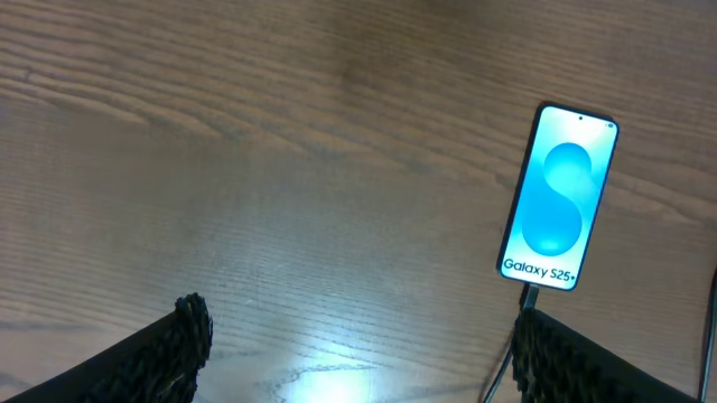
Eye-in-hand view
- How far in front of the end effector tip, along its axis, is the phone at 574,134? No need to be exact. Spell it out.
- Nine inches.
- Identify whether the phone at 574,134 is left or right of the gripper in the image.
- Right.
